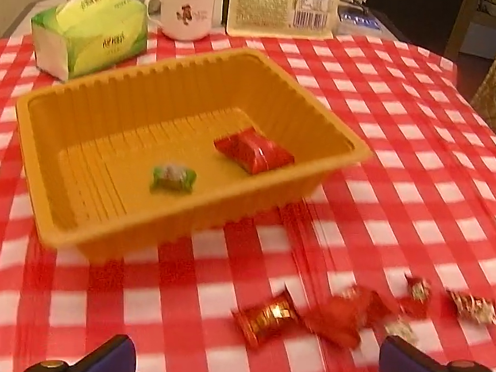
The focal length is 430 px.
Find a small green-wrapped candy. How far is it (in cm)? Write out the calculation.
Pixel: (175, 177)
Opposite edges: (153, 175), (194, 179)
Span in pixels = sqrt((194 - 153)^2 + (179 - 175)^2) = 41 px
Physical span: about 3.9 cm
Depth = focal length * physical span / span in pixels = 430 * 3.9 / 41 = 40.9 cm
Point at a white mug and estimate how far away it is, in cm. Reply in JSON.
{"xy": [187, 1], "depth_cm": 55.3}
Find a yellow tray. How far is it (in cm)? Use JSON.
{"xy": [95, 136], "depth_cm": 41.9}
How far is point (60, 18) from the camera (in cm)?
45.2
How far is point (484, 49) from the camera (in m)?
2.879
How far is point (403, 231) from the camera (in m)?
0.396
